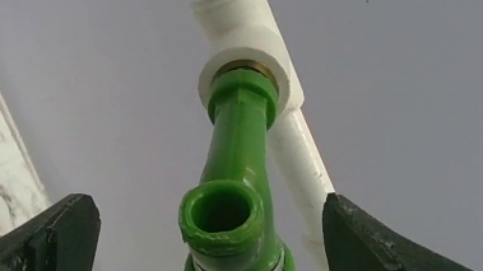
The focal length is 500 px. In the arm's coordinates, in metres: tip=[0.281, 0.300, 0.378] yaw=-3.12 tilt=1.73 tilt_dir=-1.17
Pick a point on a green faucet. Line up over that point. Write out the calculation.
Green faucet: pixel (238, 270)
Going straight down, the gripper lands at: (207, 205)
Gap right in the image ≈ 0.011 m
Gap up in the image ≈ -0.020 m
Image right, in the arm's axes = (cos(yaw), sin(yaw)) = (cos(-3.12), sin(-3.12)) = (-1.000, -0.022)
Image up, in the arm's axes = (-sin(yaw), cos(yaw)) = (0.022, -1.000)
Move = gap right × image right + gap up × image up = 0.011 × (-1.000, -0.022) + (-0.020) × (0.022, -1.000) = (-0.011, 0.020) m
Goal = tip + move = (0.281, 0.300) + (-0.011, 0.020) = (0.270, 0.320) m
Distance to move = √((-0.011)² + 0.020²) = 0.023 m
Lined up to begin with (within 0.02 m)? 0.023 ≥ 0.02, so no
